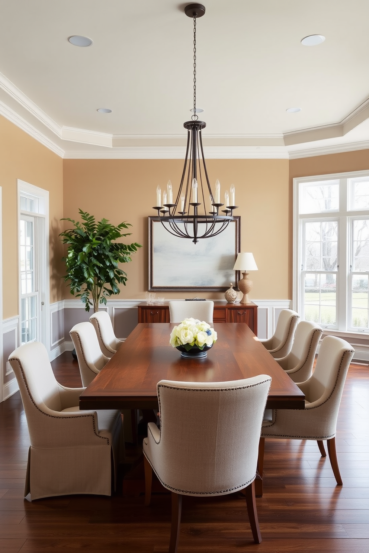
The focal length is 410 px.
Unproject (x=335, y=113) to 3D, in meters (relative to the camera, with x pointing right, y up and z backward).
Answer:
(1.82, 1.96, -4.94)

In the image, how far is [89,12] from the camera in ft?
9.39

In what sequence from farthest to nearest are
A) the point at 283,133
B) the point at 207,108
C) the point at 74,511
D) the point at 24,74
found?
the point at 283,133
the point at 207,108
the point at 24,74
the point at 74,511

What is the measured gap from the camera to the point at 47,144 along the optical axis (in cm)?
541

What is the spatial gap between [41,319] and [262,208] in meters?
3.50

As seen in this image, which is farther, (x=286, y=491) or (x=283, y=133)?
(x=283, y=133)

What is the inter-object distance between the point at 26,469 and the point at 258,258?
430 centimetres

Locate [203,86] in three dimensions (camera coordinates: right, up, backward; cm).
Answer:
(19, 192, -414)

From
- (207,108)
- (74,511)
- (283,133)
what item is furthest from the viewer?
(283,133)

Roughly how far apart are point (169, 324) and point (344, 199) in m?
3.26

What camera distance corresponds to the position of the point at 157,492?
2.47m

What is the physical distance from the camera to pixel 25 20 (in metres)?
2.95

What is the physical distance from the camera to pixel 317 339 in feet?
9.84

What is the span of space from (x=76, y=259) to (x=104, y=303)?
2.45ft

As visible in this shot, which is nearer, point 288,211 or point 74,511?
point 74,511

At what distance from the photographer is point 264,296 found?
242 inches

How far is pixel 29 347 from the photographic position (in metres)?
2.47

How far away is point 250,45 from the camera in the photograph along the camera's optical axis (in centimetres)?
332

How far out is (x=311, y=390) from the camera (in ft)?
9.04

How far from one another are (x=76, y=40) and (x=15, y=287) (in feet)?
8.45

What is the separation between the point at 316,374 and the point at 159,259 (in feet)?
12.1

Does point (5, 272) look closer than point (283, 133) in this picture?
Yes

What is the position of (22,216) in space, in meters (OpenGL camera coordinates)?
(-1.94, 0.72, -4.91)
